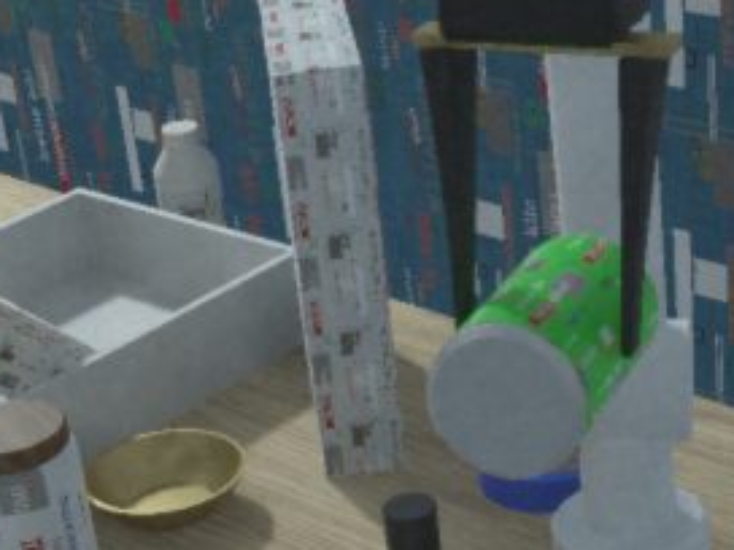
The jar at pixel <28, 521> and the spot at pixel <325, 470> sit about 0.8 feet from each other.
The bowl at pixel <165, 478> sits 4.6 feet from the camera.
The jar at pixel <28, 521> is at a depth of 4.0 feet.
Looking through the camera, the spot at pixel <433, 521> is about 4.0 feet away.
Between the spot at pixel <60, 208> and the spot at pixel <325, 470>, the one that comes first in depth is the spot at pixel <325, 470>.
For the spot at pixel <6, 235> versus the spot at pixel <657, 518>, closer to the camera is the spot at pixel <657, 518>.
